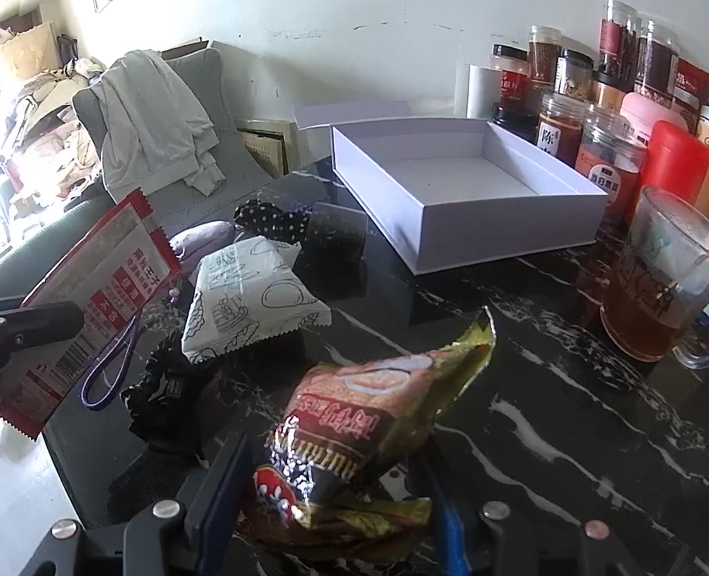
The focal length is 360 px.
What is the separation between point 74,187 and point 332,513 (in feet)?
6.625

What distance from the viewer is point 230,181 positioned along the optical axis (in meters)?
0.952

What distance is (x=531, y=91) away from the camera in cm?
50.2

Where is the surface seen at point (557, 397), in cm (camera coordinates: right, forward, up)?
(13.0, 19.5, -6.4)

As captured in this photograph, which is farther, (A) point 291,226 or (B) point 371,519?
(A) point 291,226

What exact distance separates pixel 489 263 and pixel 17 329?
32.2 centimetres

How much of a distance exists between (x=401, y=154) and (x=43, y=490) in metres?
1.372

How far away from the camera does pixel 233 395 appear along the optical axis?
20.1 centimetres

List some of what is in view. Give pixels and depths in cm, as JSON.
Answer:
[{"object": "crumpled gold-and-brown snack bag", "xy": [366, 424], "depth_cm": 8.5}]

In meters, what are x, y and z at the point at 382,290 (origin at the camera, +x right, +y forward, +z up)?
(0.021, 0.269, -0.002)

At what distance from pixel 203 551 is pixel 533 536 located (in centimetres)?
7.1

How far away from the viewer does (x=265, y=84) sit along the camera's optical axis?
935mm

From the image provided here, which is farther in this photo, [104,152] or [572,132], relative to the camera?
[104,152]

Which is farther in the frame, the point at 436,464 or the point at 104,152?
the point at 104,152

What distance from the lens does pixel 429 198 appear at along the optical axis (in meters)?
0.371

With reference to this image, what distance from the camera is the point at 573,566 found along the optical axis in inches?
1.95

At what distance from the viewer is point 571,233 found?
0.308m

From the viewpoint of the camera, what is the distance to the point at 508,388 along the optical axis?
0.663 ft
